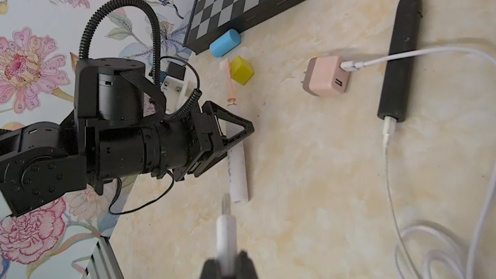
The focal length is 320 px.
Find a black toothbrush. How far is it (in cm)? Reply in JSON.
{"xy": [401, 35], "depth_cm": 31.6}
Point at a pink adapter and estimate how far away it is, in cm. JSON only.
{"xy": [325, 74], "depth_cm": 36.4}
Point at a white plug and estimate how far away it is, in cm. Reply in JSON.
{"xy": [225, 228], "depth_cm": 9.1}
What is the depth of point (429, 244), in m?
0.254
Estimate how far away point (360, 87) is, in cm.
35.8
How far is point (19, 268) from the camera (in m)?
0.662
